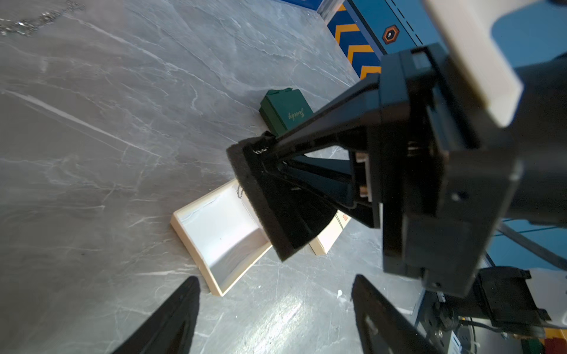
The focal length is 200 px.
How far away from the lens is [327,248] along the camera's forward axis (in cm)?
27.8

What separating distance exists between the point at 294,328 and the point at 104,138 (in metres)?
0.288

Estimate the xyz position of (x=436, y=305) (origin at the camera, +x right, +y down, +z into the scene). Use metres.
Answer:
(0.306, 0.237, 0.380)

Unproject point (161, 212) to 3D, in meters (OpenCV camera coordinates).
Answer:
(-0.122, 0.038, 0.208)

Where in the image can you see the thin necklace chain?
(239, 193)

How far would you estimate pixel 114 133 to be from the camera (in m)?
0.212

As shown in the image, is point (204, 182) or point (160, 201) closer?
point (160, 201)

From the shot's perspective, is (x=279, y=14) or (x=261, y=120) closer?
(x=261, y=120)

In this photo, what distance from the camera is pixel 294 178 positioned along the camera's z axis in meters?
0.128

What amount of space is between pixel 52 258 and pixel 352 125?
0.778 feet

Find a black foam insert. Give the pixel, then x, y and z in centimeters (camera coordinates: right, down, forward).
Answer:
(260,208), at (-1.0, 2.1, 12.6)

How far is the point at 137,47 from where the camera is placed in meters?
0.264

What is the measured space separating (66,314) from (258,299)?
161 mm

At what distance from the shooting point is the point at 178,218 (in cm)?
19.5

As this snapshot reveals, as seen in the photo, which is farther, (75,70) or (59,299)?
(75,70)

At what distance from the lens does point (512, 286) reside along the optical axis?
30.1 cm

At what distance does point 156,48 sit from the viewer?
279 millimetres

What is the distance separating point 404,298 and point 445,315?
0.102m

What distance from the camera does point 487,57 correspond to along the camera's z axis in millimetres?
54
